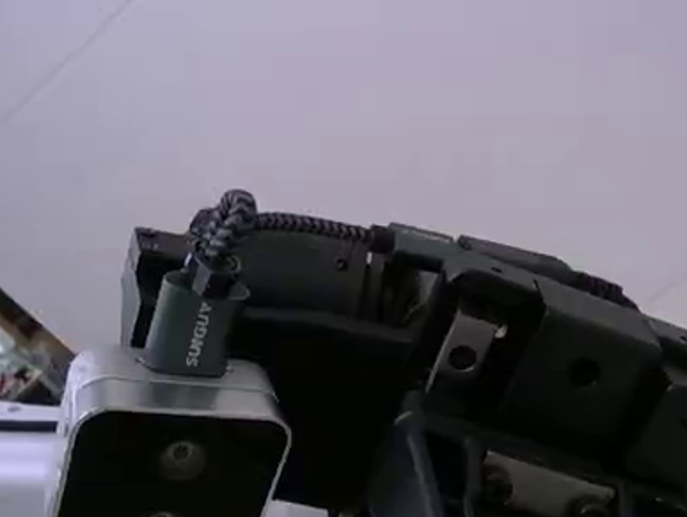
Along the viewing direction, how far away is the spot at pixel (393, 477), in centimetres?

Approx. 13.2 cm

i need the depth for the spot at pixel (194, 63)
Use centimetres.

Approx. 73.5 cm

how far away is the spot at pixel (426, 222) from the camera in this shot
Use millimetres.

Approx. 781 mm

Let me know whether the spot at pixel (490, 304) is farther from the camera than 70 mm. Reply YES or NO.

YES

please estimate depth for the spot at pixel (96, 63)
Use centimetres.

Approx. 73.7 cm

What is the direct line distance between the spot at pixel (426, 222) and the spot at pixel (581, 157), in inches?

Approx. 7.3 in

